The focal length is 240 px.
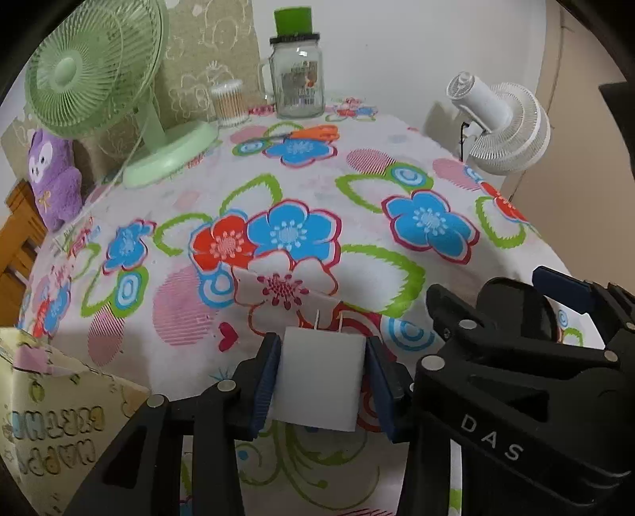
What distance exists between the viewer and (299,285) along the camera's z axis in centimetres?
15.2

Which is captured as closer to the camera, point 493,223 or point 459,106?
point 493,223

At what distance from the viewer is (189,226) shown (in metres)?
0.193

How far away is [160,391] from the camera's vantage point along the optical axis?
0.116 metres

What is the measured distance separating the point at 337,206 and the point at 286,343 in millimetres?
126

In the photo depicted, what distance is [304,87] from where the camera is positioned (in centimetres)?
26.8

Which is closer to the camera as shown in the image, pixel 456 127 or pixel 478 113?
pixel 478 113

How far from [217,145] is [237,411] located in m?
0.338

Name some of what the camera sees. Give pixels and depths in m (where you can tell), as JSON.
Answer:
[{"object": "gift bag", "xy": [51, 428]}, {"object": "green fan", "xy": [99, 79]}, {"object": "white charger block", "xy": [320, 383], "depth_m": 0.096}]

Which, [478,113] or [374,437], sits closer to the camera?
[374,437]

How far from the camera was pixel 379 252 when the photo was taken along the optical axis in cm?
16.4

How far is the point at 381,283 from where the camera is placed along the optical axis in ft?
0.494

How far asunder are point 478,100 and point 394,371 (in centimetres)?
58.4

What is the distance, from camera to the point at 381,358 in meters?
0.091

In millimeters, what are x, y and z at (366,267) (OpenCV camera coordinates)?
(30, -7, 158)

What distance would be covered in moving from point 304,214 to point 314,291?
0.071 m

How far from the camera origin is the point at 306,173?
222mm

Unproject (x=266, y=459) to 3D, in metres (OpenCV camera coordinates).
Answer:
(-0.027, 0.093, 0.098)
